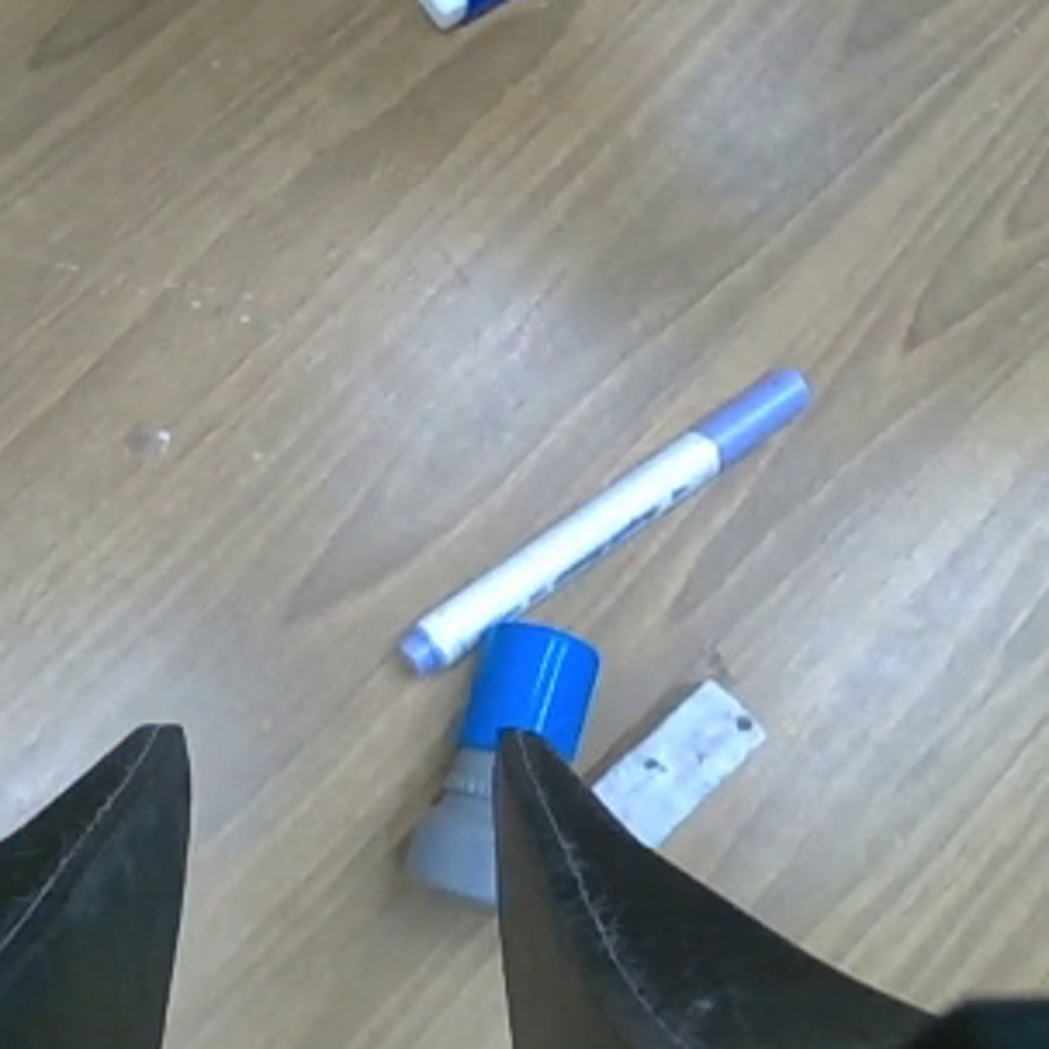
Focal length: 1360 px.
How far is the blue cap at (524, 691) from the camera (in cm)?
31.0
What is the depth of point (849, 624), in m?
0.345
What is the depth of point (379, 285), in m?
0.347
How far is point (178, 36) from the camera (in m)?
0.352
